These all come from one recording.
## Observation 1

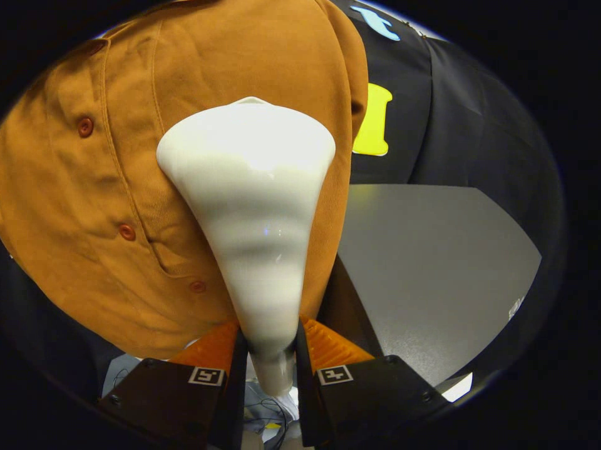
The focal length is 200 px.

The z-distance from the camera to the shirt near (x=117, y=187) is 3.7 in.
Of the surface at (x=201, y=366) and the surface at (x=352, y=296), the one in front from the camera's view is the surface at (x=201, y=366).
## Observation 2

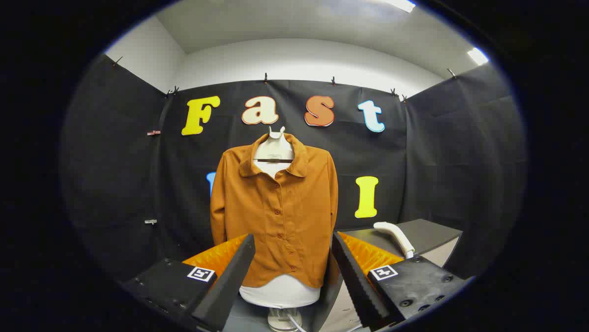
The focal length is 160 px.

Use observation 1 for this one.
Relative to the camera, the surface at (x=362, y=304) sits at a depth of 5.5 in.
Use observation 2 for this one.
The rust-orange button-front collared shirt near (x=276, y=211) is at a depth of 19.9 in.
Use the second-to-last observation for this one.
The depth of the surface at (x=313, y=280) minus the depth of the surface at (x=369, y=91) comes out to -13.8 in.
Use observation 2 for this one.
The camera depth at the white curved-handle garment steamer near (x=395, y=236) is 17.3 in.
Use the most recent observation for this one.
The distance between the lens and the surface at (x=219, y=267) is 3.0 in.
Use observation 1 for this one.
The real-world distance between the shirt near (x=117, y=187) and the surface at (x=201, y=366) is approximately 5.3 in.
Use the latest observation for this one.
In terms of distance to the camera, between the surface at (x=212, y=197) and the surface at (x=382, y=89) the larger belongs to the surface at (x=382, y=89).
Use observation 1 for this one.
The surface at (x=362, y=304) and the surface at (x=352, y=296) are 0.7 in apart.
